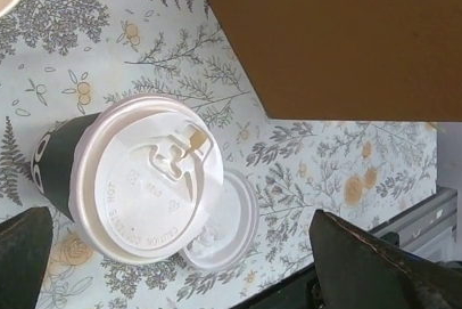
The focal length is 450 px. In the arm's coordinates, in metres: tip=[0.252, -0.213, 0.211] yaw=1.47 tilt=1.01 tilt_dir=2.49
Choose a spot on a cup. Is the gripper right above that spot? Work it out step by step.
Cup: pixel (132, 170)
Spot straight below the gripper: (73, 194)
Offset right in the image ≈ 0.029 m
Offset up in the image ≈ 0.011 m
Image right, in the arm's axes = (cos(yaw), sin(yaw)) = (cos(1.47), sin(1.47)) = (0.101, 0.995)
Image up, in the arm's axes = (-sin(yaw), cos(yaw)) = (-0.995, 0.101)
Move = offset right · image right + offset up · image up = 0.029 · (0.101, 0.995) + 0.011 · (-0.995, 0.101) = (-0.008, 0.030) m
New position = tip + move = (0.252, -0.213) + (-0.008, 0.030) = (0.244, -0.183) m
Length of the move = √((-0.008)² + 0.030²) = 0.031 m
Lined up (within 0.02 m)? 0.031 ≥ 0.02, so no
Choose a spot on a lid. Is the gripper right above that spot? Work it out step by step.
Lid: pixel (221, 246)
Spot straight below the gripper: (73, 194)
Offset right in the image ≈ 0.189 m
Offset up in the image ≈ -0.073 m
Image right, in the arm's axes = (cos(yaw), sin(yaw)) = (cos(1.47), sin(1.47)) = (0.101, 0.995)
Image up, in the arm's axes = (-sin(yaw), cos(yaw)) = (-0.995, 0.101)
Move = offset right · image right + offset up · image up = 0.189 · (0.101, 0.995) + (-0.073) · (-0.995, 0.101) = (0.092, 0.181) m
New position = tip + move = (0.252, -0.213) + (0.092, 0.181) = (0.344, -0.032) m
Length of the move = √(0.092² + 0.181²) = 0.203 m
Lined up (within 0.02 m)? 0.203 ≥ 0.02, so no
